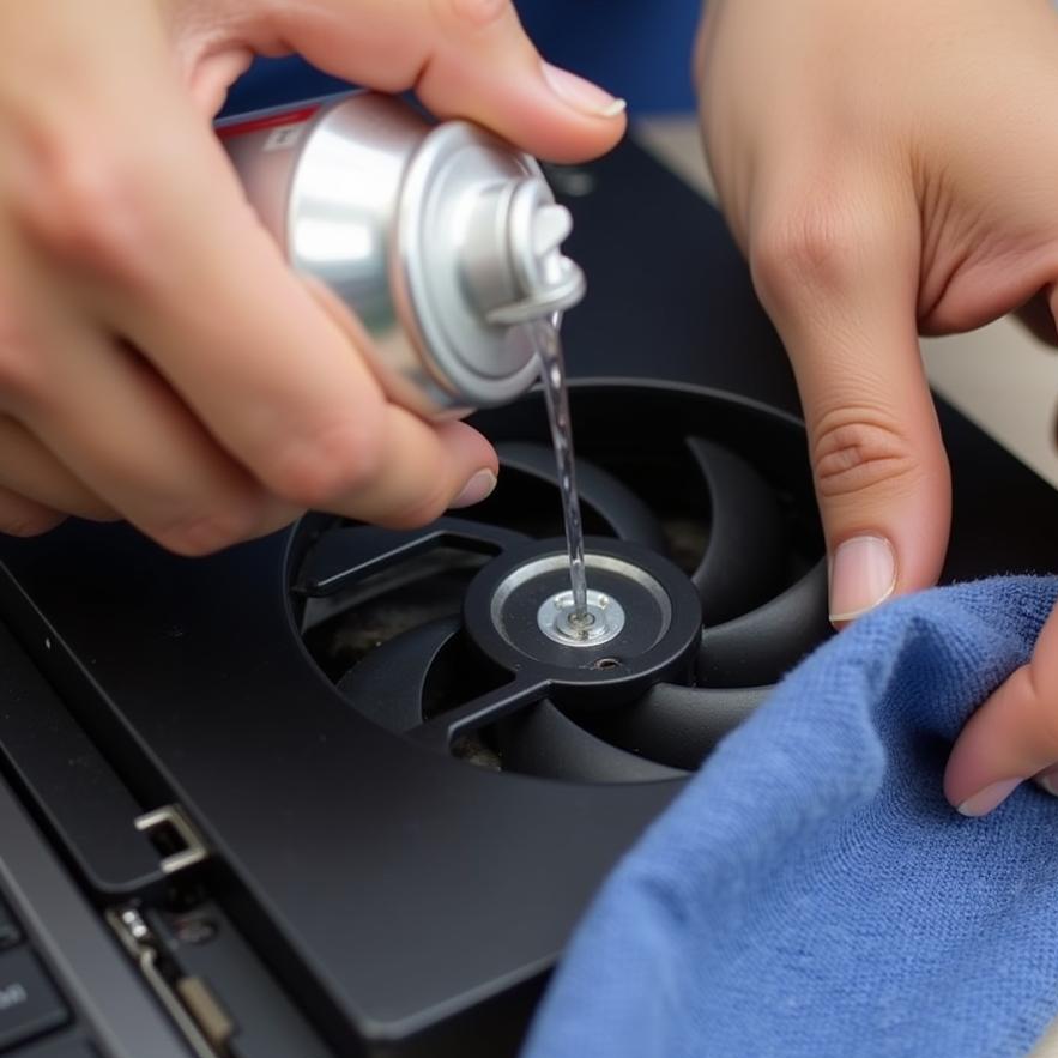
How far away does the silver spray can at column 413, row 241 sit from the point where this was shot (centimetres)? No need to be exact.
36 centimetres

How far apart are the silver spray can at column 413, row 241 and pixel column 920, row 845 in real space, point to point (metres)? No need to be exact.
0.13 metres

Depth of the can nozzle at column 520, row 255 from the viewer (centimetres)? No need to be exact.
36 centimetres

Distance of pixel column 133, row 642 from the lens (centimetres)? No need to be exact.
40 centimetres

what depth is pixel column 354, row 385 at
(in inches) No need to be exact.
14 inches

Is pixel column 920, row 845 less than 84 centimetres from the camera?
yes

